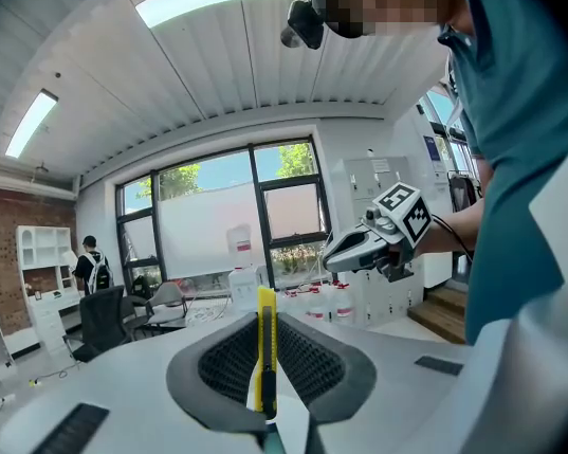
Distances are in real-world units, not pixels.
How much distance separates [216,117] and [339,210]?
2.536 m

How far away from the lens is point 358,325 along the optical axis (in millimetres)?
1814

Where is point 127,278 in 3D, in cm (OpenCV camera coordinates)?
(-336.7, 109.9, 244.8)

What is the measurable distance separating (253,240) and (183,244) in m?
1.342

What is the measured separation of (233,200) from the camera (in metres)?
2.723

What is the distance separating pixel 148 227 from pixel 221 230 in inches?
64.45

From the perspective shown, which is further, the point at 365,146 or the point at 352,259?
the point at 365,146

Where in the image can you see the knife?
(266,344)

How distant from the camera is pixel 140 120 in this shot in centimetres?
172.4

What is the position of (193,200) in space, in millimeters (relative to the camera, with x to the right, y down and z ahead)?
(-1675, -510, 2687)

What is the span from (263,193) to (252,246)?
93.7 cm

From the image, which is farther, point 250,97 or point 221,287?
point 221,287

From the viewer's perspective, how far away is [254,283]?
5.941 ft

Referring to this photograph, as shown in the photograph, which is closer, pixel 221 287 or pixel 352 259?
pixel 352 259

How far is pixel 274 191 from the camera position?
2.755 meters

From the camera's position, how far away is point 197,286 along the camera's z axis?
8.589ft

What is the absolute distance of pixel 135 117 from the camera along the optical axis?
1.645 metres

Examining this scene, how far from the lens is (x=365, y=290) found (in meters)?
1.781
